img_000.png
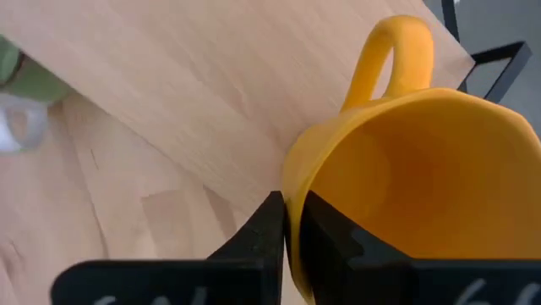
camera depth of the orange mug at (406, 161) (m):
0.145
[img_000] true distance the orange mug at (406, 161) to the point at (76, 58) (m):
0.192
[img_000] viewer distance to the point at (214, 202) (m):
0.319
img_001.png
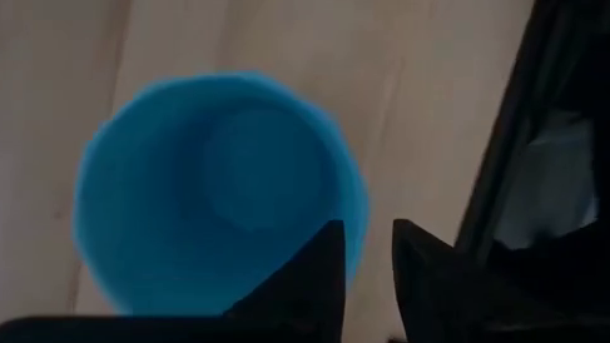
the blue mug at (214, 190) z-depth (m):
0.214
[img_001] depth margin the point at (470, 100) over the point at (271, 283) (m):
0.144
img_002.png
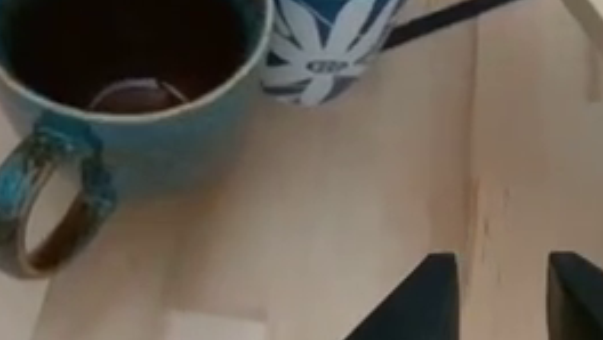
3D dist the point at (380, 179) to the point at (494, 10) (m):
0.142
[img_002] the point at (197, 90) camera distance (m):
0.365
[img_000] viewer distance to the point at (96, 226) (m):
0.292
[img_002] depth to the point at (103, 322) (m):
0.333
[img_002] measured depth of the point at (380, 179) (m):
0.381
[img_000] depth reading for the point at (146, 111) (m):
0.166
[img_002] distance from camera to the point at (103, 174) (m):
0.289
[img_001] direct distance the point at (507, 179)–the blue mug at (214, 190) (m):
0.161
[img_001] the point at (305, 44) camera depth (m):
0.210
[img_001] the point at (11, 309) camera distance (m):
0.237
